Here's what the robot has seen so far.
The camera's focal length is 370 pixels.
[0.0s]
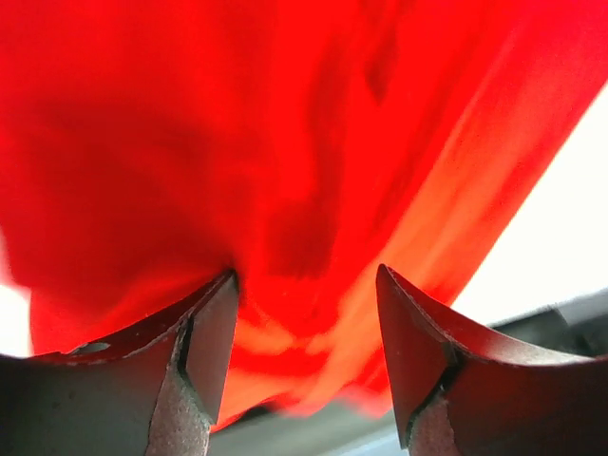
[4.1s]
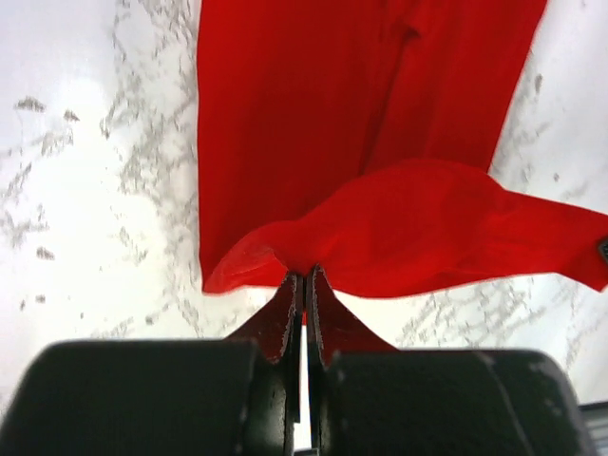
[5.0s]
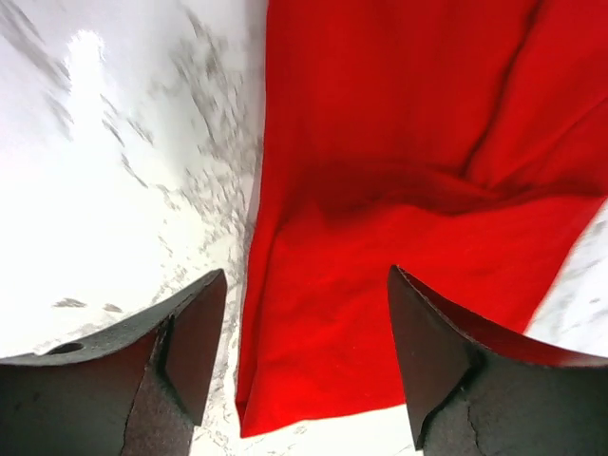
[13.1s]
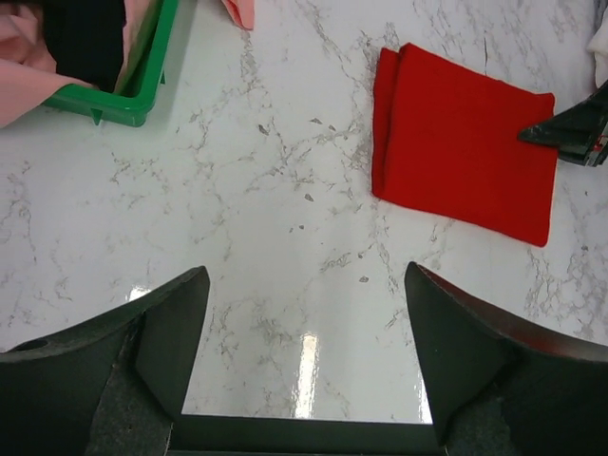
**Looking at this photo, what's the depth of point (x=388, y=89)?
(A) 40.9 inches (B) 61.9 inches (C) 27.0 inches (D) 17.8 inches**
D

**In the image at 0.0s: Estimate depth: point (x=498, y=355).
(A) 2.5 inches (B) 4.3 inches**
A

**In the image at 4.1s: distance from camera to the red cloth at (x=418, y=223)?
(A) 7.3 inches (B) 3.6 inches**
A

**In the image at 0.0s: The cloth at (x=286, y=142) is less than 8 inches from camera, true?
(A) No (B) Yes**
B

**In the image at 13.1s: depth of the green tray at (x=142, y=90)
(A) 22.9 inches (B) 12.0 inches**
B

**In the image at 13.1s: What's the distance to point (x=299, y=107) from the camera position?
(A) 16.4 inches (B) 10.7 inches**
A

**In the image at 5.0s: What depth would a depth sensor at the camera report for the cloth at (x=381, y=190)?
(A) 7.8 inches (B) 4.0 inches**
A

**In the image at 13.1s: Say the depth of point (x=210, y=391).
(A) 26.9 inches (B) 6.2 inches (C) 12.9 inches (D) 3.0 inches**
C

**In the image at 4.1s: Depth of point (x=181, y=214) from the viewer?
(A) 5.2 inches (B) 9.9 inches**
B

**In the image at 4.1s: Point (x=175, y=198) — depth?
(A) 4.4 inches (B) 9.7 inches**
B

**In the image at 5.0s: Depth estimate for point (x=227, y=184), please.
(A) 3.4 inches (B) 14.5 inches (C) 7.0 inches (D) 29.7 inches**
C

